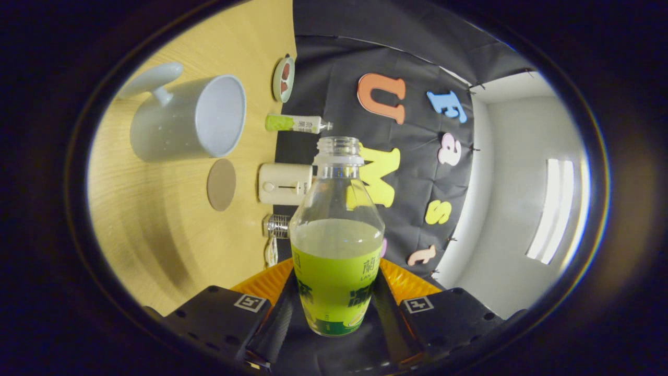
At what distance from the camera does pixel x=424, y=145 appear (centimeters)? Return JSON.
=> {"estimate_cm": 88.8}
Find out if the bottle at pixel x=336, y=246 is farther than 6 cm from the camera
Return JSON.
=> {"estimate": true}
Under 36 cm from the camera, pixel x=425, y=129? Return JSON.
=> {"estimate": false}
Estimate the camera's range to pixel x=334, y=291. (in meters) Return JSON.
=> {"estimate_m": 0.084}
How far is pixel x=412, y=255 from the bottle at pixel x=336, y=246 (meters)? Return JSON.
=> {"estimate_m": 1.246}
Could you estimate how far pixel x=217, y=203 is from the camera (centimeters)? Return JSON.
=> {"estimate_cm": 26.0}
